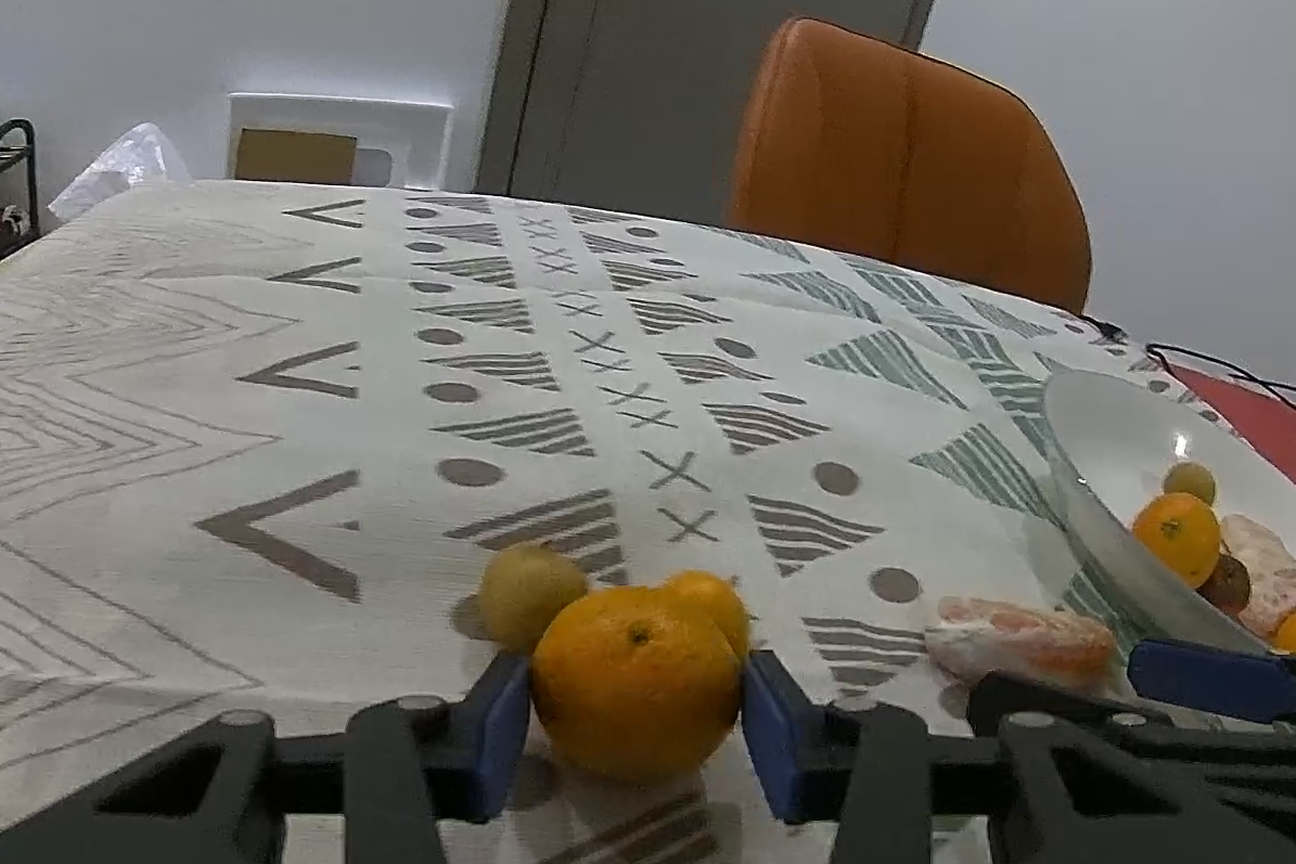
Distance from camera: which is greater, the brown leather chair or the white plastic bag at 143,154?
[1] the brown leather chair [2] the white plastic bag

[2]

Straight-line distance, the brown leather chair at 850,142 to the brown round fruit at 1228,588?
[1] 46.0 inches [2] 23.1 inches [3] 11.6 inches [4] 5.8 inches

[2]

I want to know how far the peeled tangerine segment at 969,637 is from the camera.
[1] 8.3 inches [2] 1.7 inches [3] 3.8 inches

[1]

